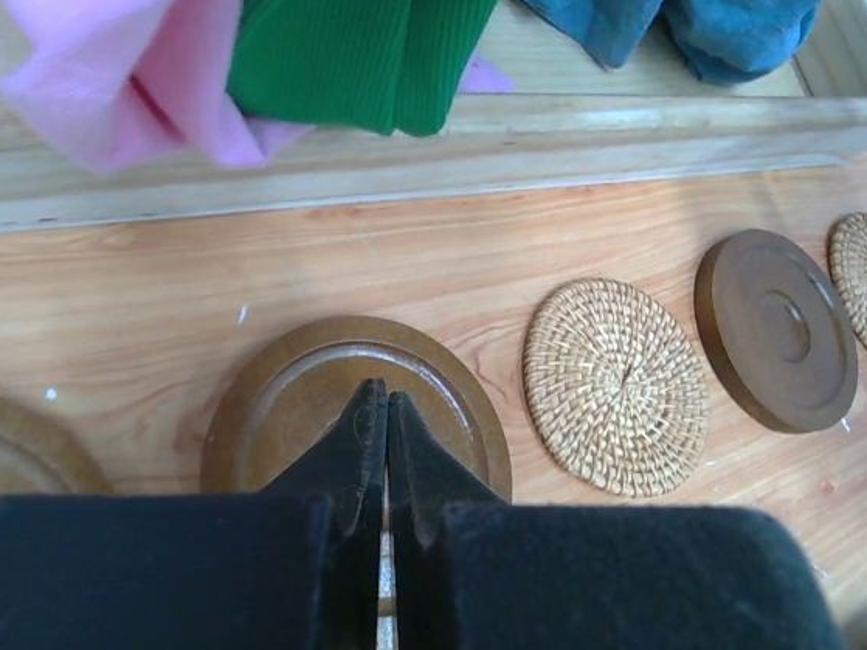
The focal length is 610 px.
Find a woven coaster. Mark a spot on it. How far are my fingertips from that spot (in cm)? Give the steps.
Where the fingertips would meet: at (386, 400), depth ≈ 14.9 cm
Woven coaster: at (616, 390), depth ≈ 26.2 cm
Forward = object depth - fingertip depth = 26.2 - 14.9 = 11.3 cm
Right of the fingertips ≈ 9.9 cm
Down from the fingertips ≈ 1.0 cm
Distance = sqrt(forward^2 + right^2 + down^2) = sqrt(11.3^2 + 9.9^2 + 1.0^2) = 15.1 cm
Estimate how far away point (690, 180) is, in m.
0.333
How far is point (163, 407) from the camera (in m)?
0.193
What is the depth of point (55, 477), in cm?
16.7
